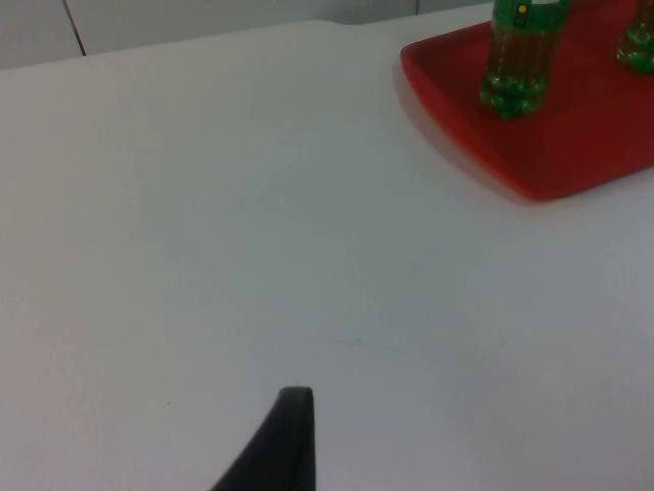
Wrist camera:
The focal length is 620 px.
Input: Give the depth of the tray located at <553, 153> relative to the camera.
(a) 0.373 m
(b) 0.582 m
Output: b
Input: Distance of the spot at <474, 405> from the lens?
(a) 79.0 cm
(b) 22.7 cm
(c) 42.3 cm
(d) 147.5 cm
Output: c
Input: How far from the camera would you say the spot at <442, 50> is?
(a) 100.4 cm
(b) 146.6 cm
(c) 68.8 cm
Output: c
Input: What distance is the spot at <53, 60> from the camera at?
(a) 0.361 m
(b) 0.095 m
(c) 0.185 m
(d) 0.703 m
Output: d
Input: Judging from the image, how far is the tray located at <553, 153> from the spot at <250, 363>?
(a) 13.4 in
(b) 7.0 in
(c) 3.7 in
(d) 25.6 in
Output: a
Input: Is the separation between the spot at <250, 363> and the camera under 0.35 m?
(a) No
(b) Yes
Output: a
